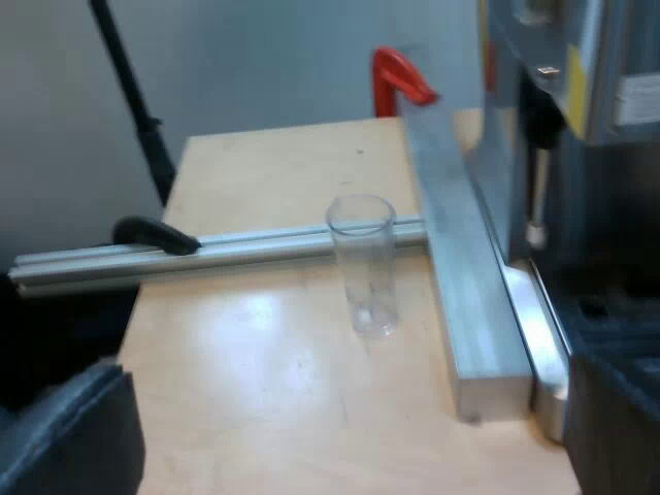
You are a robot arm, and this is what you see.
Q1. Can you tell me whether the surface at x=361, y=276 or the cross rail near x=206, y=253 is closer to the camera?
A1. The surface at x=361, y=276

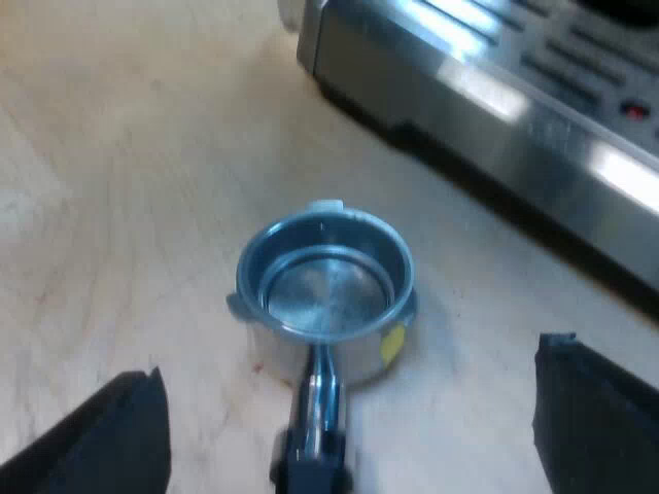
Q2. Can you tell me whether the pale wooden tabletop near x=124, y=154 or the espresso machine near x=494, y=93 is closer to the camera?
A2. The espresso machine

